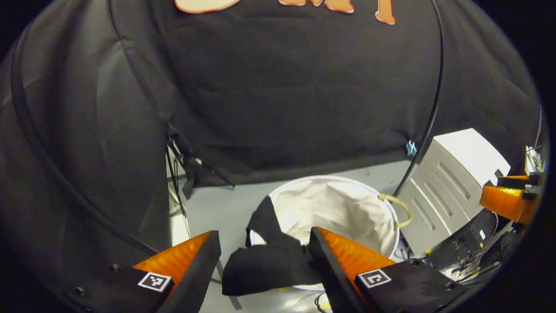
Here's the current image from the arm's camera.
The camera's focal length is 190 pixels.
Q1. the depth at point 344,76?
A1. roughly 29.7 inches

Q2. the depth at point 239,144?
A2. roughly 39.0 inches

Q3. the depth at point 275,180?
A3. roughly 45.0 inches

